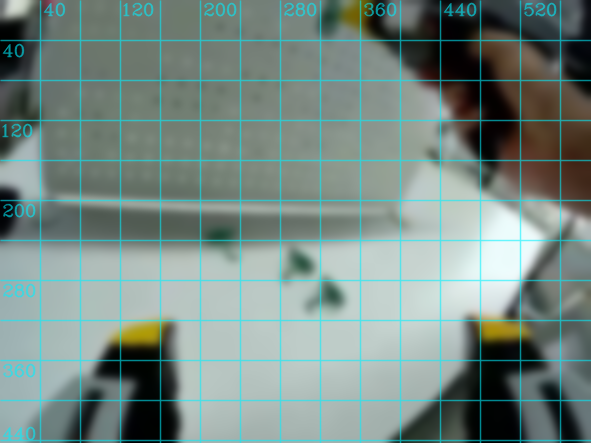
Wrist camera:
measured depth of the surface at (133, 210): 32.9 cm
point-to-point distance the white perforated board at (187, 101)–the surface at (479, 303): 56.4 cm
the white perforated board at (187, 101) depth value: 28.8 cm
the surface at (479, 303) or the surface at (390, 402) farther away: The surface at (479, 303)
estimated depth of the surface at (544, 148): 8.7 cm
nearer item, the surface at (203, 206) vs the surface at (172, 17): The surface at (172, 17)
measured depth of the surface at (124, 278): 23.9 cm
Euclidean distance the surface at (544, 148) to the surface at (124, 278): 35.3 cm
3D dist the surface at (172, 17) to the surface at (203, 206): 26.7 cm
